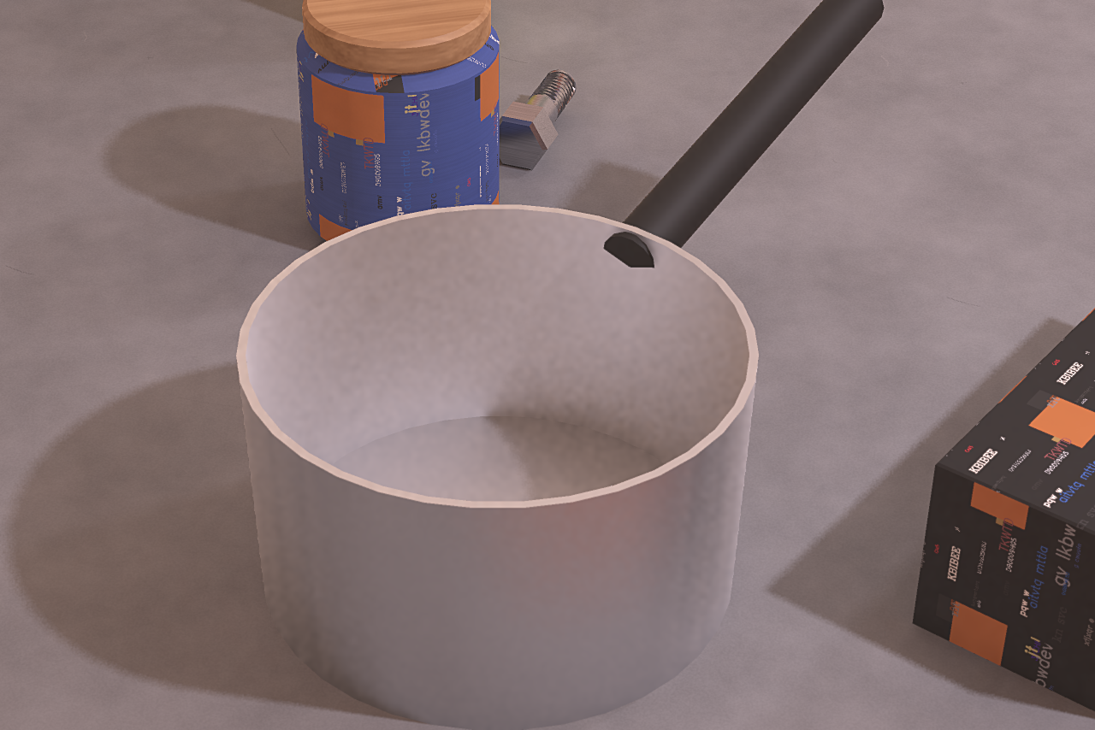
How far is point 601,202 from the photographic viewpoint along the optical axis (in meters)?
0.988

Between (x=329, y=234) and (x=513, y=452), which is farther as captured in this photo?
(x=329, y=234)

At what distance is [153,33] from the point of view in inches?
43.66

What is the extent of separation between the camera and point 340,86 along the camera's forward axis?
2.942 ft

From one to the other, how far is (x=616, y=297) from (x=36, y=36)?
16.74 inches

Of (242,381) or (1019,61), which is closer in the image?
(242,381)

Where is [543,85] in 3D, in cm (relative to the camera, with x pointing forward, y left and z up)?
(103.4, 0.2, 12.8)

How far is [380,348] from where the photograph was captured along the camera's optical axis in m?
0.822

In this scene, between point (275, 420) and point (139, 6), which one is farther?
point (139, 6)

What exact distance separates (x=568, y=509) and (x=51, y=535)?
22.4cm

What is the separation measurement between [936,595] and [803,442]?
11.2 cm

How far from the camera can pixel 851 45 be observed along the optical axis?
87.5cm

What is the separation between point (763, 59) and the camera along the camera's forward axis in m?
1.095

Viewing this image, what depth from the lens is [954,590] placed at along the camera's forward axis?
2.460 ft

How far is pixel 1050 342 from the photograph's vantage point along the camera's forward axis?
906 mm

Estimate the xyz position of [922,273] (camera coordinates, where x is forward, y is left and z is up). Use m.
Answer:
(0.945, -0.157, 0.039)

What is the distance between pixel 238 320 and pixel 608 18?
1.013 ft
